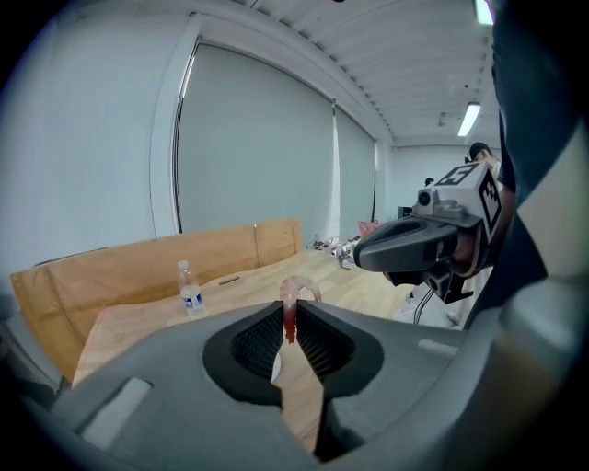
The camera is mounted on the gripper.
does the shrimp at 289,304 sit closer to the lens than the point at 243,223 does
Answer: Yes
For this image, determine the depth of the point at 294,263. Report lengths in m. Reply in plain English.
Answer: Around 0.91 meters.
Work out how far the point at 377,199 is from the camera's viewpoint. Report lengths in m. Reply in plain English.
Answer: It's 3.10 meters away.
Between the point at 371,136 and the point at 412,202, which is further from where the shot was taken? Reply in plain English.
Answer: It would be the point at 412,202.
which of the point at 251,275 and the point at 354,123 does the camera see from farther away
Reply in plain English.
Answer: The point at 354,123, by depth.
